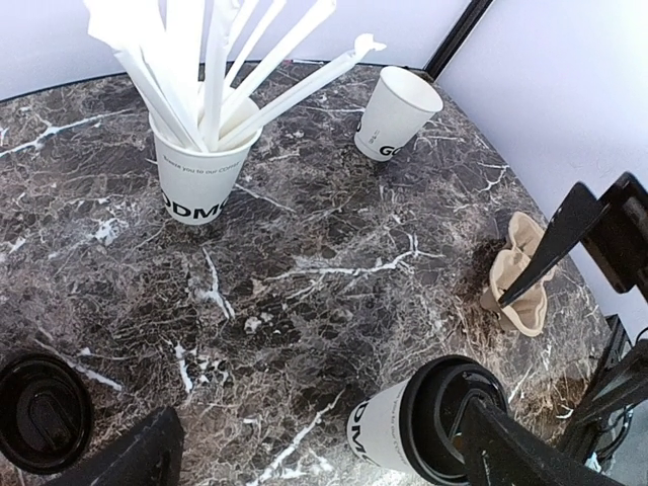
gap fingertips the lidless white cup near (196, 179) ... 8.2 in.
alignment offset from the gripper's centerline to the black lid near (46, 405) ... 8.0 in to the left and 3.9 in down.
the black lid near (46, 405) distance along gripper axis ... 2.2 in.
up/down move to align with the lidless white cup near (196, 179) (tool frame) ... 1.2 in up.
